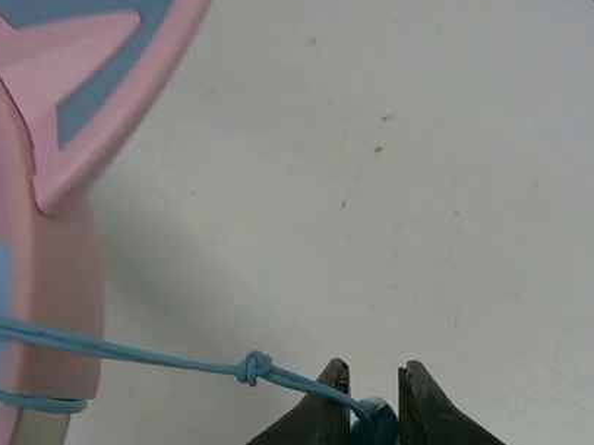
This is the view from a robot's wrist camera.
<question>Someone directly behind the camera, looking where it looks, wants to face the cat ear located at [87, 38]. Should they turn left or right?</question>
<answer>Left.</answer>
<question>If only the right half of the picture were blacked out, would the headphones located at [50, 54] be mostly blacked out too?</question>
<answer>No.</answer>
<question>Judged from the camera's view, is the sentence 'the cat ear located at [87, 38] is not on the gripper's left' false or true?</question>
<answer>False.</answer>
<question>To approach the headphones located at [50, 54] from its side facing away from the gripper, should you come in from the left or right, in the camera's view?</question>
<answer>Left.</answer>
